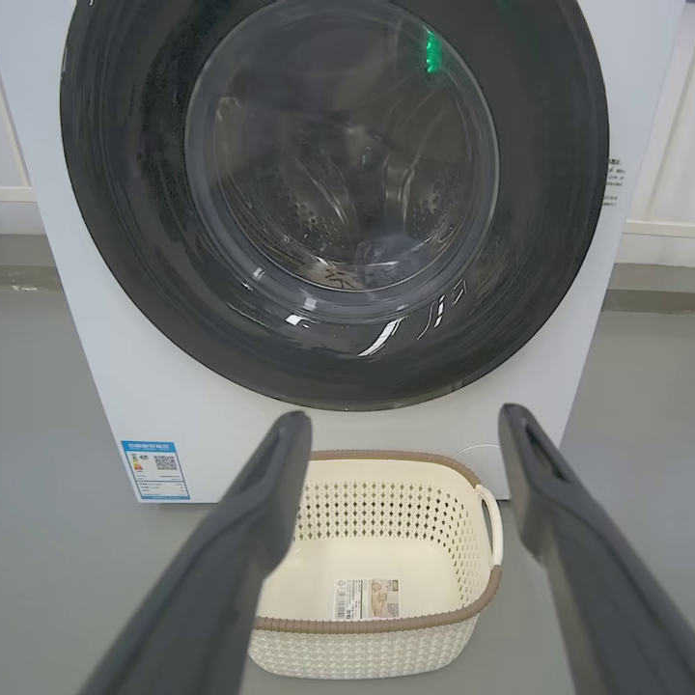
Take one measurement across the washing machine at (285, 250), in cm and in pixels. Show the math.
Real size ≈ 55.8 cm
Edge pixels: (52, 250), (614, 250)
Size in pixels = 614 - 52 = 562 px
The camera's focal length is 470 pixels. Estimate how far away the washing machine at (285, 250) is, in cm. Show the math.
Depth = focal length · real size / size in pixels = 470 · 55.8 / 562 = 46.7 cm
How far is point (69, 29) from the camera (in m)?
0.339
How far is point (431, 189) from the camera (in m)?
0.466
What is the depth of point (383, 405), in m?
0.512
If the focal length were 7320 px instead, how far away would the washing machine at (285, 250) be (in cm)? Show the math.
Depth = focal length · real size / size in pixels = 7320 · 55.8 / 562 = 726.8 cm
